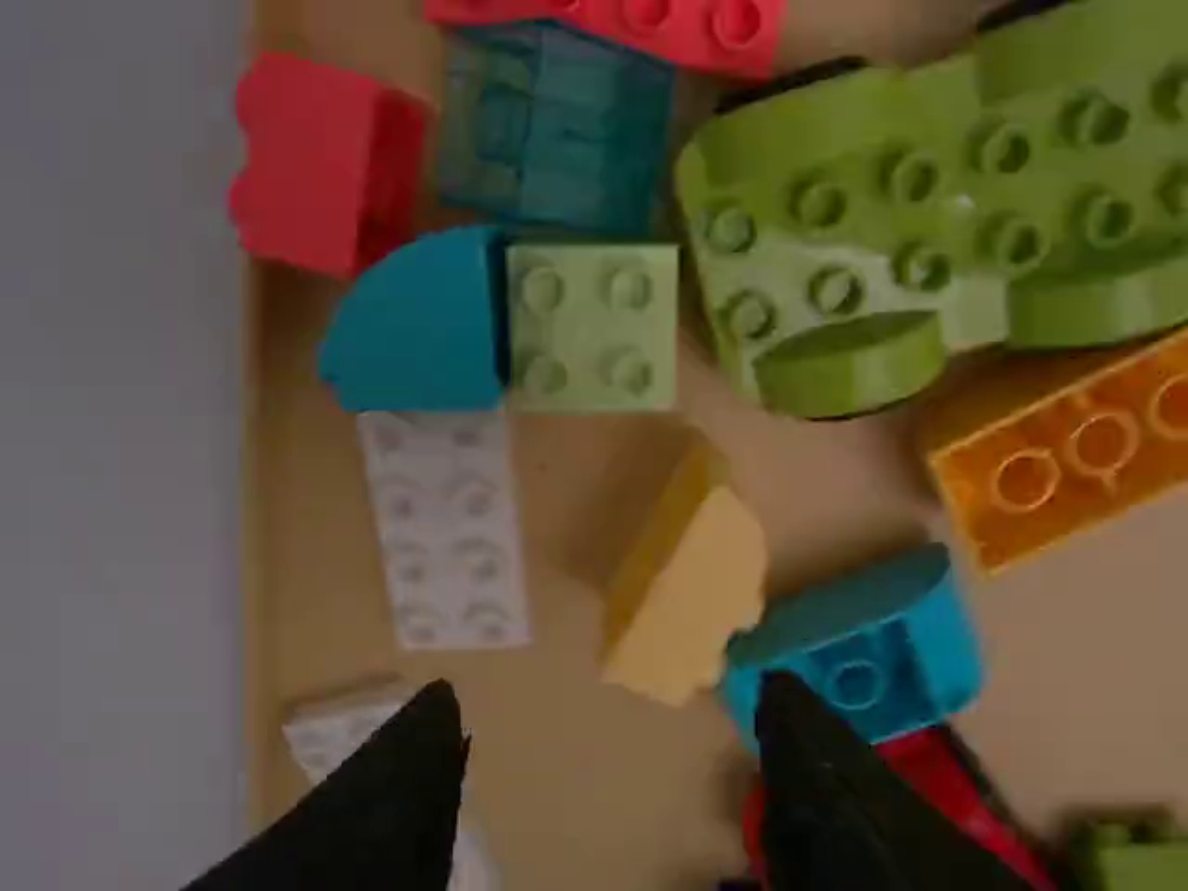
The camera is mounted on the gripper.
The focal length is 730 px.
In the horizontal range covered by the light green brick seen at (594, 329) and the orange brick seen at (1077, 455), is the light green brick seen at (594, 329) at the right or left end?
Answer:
Left.
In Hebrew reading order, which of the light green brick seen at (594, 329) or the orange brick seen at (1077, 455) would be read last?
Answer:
The light green brick.
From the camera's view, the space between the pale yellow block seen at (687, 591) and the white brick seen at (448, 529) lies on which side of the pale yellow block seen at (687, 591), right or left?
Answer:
Left.
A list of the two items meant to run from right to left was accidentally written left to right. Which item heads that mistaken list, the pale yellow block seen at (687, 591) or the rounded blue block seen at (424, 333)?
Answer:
The rounded blue block.
